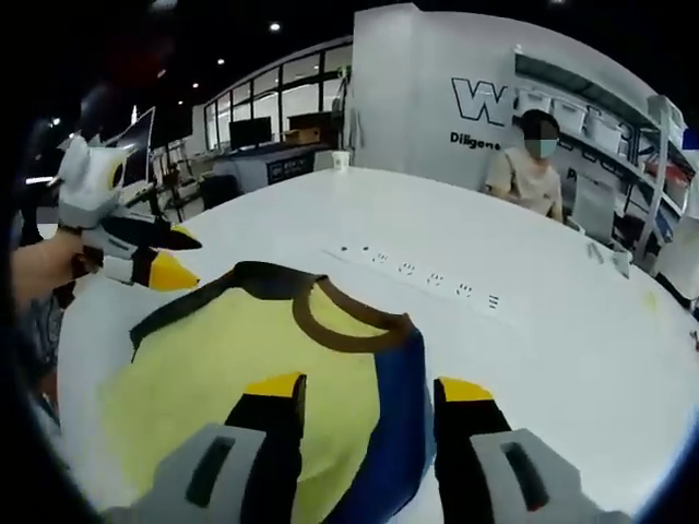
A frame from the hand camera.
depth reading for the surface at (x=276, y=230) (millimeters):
418
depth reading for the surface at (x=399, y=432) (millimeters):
132
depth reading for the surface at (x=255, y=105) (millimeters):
3402
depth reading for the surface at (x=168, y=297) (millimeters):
252
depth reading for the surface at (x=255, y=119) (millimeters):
2106
